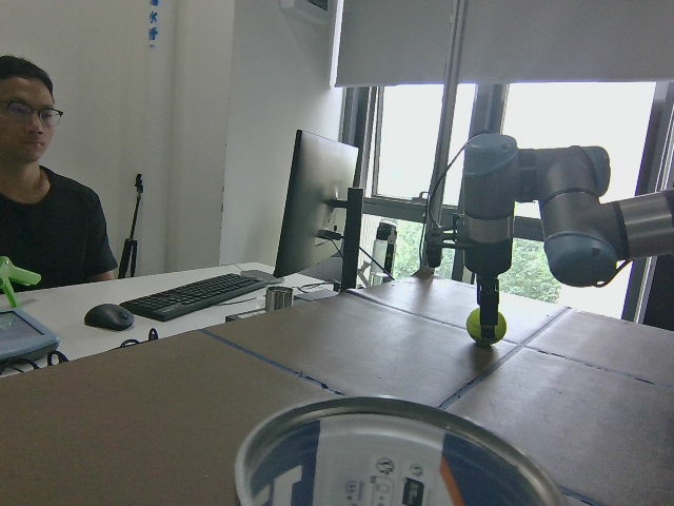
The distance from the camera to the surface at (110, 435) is 0.479 meters.
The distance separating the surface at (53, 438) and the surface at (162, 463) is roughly 0.115 meters.
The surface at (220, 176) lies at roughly 2.408 meters from the camera.
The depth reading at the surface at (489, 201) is 0.699 meters.
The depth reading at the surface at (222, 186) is 2.407 meters.
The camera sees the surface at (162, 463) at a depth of 0.446 meters.
